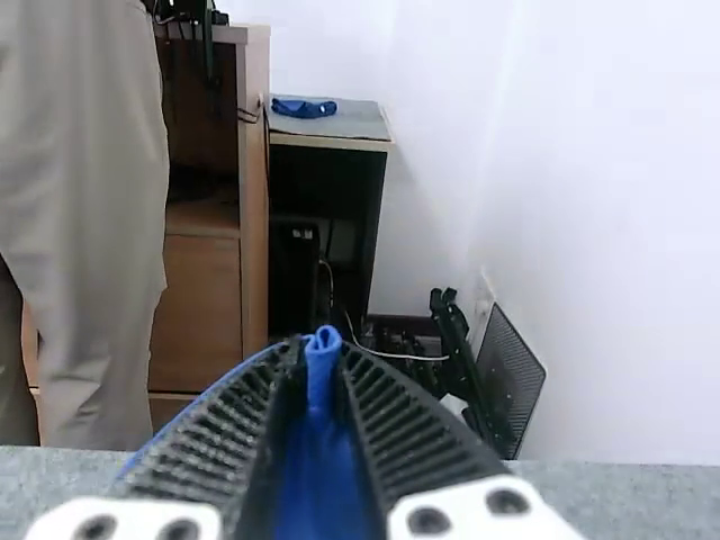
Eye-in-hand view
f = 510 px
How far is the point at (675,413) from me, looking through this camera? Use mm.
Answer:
The depth is 585 millimeters.
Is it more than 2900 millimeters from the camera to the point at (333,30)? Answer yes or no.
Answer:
No
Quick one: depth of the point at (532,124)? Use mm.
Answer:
Somewhere near 955 millimeters.
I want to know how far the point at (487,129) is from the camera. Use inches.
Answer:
That's 45.5 inches.
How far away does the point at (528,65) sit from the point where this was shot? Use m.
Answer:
The camera is 0.977 meters from the point at (528,65).
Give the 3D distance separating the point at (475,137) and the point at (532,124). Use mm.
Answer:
Looks like 214 millimeters.
